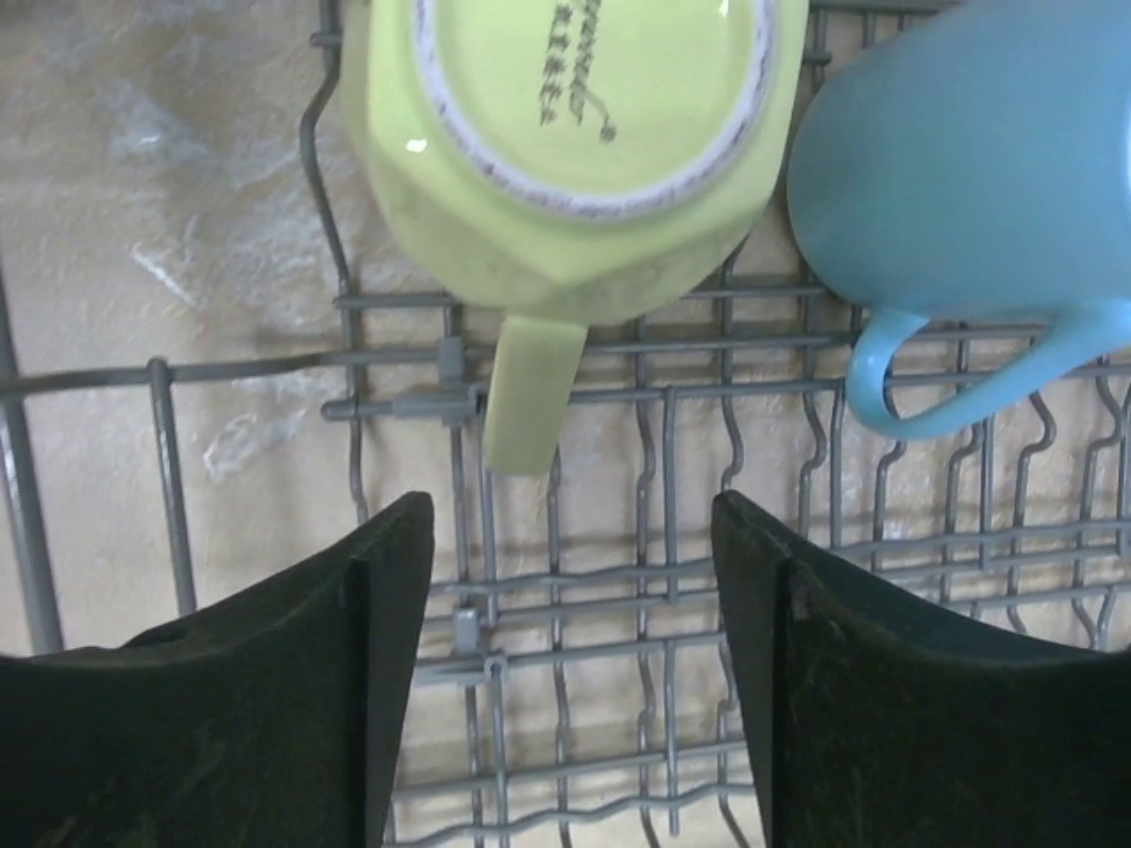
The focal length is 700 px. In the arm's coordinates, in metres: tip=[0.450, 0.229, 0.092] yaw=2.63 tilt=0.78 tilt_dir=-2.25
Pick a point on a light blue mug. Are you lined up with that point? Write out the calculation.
Light blue mug: pixel (960, 166)
Where the gripper would land if lowered straight down: (536, 453)
Error right in the picture ≈ 0.084 m
Error up in the picture ≈ 0.073 m
Picture right, in the arm's axes = (cos(yaw), sin(yaw)) = (cos(2.63), sin(2.63)) = (-0.872, 0.490)
Picture up, in the arm's axes = (-sin(yaw), cos(yaw)) = (-0.490, -0.872)
Move = error right × picture right + error up × picture up = 0.084 × (-0.872, 0.490) + 0.073 × (-0.490, -0.872) = (-0.109, -0.022) m
New position = tip + move = (0.450, 0.229) + (-0.109, -0.022) = (0.341, 0.207) m
Distance to move = √((-0.109)² + (-0.022)²) = 0.111 m
Lined up (within 0.02 m)? 0.111 ≥ 0.02, so no
